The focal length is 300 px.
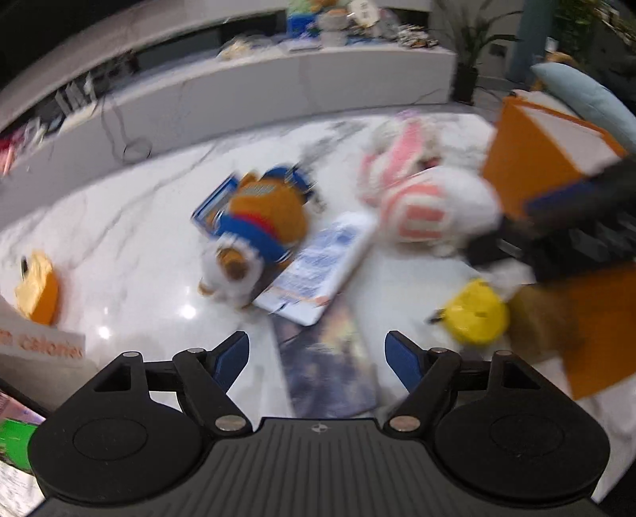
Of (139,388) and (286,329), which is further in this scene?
(286,329)

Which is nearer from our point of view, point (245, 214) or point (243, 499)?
point (243, 499)

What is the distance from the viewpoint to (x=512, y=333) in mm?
198

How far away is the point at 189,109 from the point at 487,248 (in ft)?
3.941

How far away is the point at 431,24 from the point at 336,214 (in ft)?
5.362

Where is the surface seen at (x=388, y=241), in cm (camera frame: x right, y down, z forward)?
(6.5, -2.2, 27.0)

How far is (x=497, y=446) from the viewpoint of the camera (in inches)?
1.80

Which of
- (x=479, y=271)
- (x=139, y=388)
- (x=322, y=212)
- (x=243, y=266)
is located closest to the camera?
(x=139, y=388)

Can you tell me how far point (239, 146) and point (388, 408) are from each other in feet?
1.180

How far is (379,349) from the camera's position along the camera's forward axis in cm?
21.2

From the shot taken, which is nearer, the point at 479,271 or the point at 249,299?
the point at 249,299

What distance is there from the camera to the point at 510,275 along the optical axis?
243 millimetres

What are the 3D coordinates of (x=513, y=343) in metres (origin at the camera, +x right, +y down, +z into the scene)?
(0.158, 0.063, 0.196)

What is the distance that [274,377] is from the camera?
20.3 centimetres

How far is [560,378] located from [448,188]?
19.7 centimetres

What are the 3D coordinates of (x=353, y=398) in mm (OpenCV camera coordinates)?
(22, 82, 170)

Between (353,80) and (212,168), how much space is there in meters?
1.066

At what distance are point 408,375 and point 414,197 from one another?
14.9cm

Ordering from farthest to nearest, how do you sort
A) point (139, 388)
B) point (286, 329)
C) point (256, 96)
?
point (256, 96), point (286, 329), point (139, 388)

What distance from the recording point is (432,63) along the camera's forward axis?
3.615 ft

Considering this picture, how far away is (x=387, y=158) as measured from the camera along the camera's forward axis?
0.259 metres

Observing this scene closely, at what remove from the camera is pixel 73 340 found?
0.138 m

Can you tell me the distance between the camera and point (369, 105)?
1.236 meters
